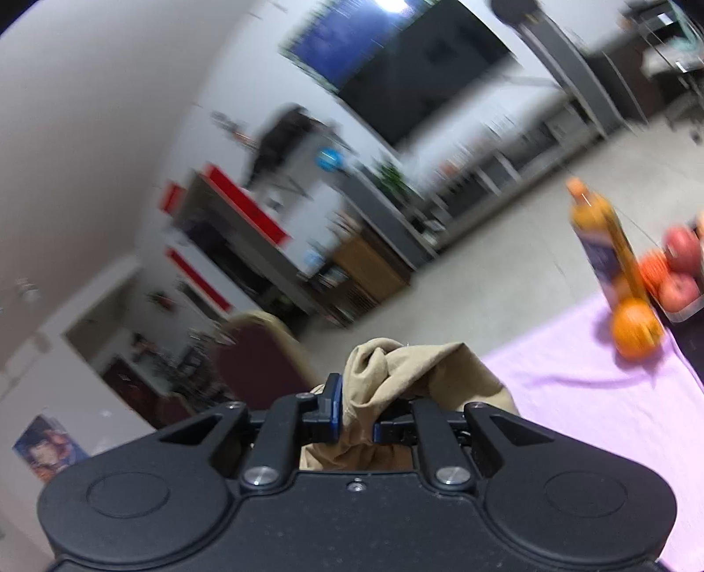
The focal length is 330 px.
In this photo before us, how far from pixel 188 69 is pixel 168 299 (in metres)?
3.007

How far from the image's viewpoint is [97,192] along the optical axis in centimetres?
233.4

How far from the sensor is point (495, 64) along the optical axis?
1.625 metres

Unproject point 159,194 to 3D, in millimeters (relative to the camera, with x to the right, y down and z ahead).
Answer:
(-2245, -1250, 3062)

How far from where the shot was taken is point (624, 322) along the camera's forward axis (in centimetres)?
39.4

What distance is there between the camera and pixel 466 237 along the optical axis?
232.5cm

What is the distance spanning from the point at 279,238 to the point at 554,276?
2.372 meters

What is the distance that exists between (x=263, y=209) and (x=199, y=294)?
5.286ft

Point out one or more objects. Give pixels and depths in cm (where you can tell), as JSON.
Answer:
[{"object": "juice bottle", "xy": [605, 247], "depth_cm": 39.8}, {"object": "trousers", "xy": [409, 370]}]

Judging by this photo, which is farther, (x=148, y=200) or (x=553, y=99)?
(x=148, y=200)

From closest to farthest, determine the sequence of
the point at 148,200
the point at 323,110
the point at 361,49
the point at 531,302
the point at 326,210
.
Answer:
the point at 531,302, the point at 361,49, the point at 323,110, the point at 326,210, the point at 148,200

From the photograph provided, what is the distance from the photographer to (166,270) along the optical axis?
3675mm

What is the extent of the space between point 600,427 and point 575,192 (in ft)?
1.208

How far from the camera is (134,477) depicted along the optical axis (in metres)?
0.047

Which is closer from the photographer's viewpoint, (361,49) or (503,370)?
(503,370)

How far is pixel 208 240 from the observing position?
3824 mm

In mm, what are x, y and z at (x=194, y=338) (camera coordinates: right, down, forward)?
(-2278, 466, 4154)

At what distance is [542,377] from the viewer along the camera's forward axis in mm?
558
